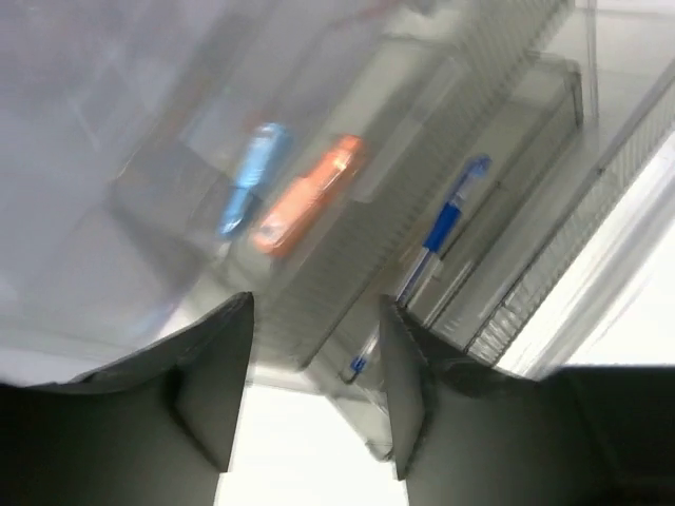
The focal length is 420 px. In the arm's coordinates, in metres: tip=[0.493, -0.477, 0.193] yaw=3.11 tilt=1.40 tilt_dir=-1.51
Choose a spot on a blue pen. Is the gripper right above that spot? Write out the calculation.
Blue pen: pixel (477, 168)
Where the gripper would land: (450, 384)
Error right in the picture: about 0.054 m
Error up in the picture: about 0.109 m
Picture right, in the arm's axes = (cos(yaw), sin(yaw)) = (cos(3.11), sin(3.11)) = (-1.000, 0.032)
Picture up, in the arm's axes = (-sin(yaw), cos(yaw)) = (-0.032, -1.000)
Move = error right * picture right + error up * picture up = 0.054 * (-1.000, 0.032) + 0.109 * (-0.032, -1.000) = (-0.057, -0.107) m
Target = tip + move = (0.493, -0.477) + (-0.057, -0.107) = (0.436, -0.584) m
Distance to move = sqrt((-0.057)^2 + (-0.107)^2) = 0.121 m
Lined up (within 0.02 m)? 0.121 >= 0.02, so no
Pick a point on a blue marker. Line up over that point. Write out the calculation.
Blue marker: pixel (270, 142)
Where the gripper would land: (450, 384)
Error right in the picture: about -0.062 m
Error up in the picture: about 0.140 m
Picture right, in the arm's axes = (cos(yaw), sin(yaw)) = (cos(3.11), sin(3.11)) = (-1.000, 0.032)
Picture up, in the arm's axes = (-sin(yaw), cos(yaw)) = (-0.032, -1.000)
Move = error right * picture right + error up * picture up = -0.062 * (-1.000, 0.032) + 0.140 * (-0.032, -1.000) = (0.058, -0.142) m
Target = tip + move = (0.493, -0.477) + (0.058, -0.142) = (0.551, -0.619) m
Distance to move = sqrt(0.058^2 + (-0.142)^2) = 0.153 m
Lined up before the move (within 0.02 m)? 0.153 >= 0.02, so no
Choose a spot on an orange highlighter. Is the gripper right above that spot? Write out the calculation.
Orange highlighter: pixel (296, 210)
Where the gripper would land: (450, 384)
Error right in the picture: about -0.041 m
Error up in the picture: about 0.080 m
Picture right, in the arm's axes = (cos(yaw), sin(yaw)) = (cos(3.11), sin(3.11)) = (-1.000, 0.032)
Picture up, in the arm's axes = (-sin(yaw), cos(yaw)) = (-0.032, -1.000)
Move = error right * picture right + error up * picture up = -0.041 * (-1.000, 0.032) + 0.080 * (-0.032, -1.000) = (0.038, -0.081) m
Target = tip + move = (0.493, -0.477) + (0.038, -0.081) = (0.531, -0.558) m
Distance to move = sqrt(0.038^2 + (-0.081)^2) = 0.089 m
Lined up (within 0.02 m)? 0.089 >= 0.02, so no
